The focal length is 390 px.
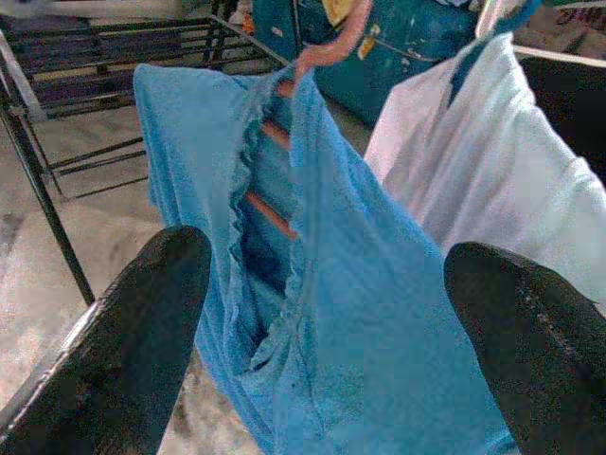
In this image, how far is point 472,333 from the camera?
92 mm

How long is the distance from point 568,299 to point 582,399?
1.7 centimetres

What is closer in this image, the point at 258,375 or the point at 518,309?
the point at 518,309

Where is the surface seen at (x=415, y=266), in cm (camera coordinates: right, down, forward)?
(3.4, 1.3, 12.4)

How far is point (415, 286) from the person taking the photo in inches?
4.98

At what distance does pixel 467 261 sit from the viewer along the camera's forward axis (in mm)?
94

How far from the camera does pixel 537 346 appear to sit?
6.9cm

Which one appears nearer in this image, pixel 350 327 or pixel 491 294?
pixel 491 294

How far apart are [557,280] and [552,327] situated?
0.012 m

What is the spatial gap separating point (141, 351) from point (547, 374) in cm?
6.9

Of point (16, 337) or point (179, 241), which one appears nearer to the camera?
point (179, 241)

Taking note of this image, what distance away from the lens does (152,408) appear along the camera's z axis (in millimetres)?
68

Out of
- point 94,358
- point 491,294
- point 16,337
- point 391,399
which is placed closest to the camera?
point 94,358

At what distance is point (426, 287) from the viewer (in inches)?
4.84

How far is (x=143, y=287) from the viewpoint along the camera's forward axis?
0.068 m

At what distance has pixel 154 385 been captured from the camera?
68mm

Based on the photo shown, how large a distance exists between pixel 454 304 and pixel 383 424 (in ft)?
0.223

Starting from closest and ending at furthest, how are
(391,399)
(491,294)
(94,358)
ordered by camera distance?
(94,358) → (491,294) → (391,399)

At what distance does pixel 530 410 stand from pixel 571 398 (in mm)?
11

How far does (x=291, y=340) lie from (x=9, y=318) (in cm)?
104.9

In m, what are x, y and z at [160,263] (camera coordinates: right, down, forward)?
(-0.030, 0.007, 0.078)

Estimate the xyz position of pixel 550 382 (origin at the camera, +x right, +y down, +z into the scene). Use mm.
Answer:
(41, 26, 66)

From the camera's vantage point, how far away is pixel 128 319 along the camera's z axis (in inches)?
2.45
